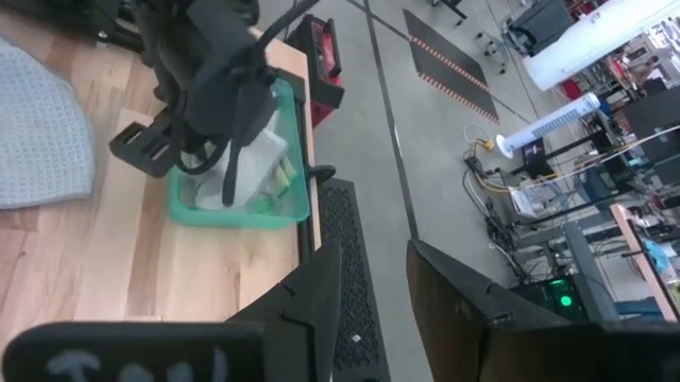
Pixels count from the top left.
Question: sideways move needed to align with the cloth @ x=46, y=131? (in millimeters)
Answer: 331 to the left

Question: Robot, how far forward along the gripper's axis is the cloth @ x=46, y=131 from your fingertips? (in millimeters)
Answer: 272

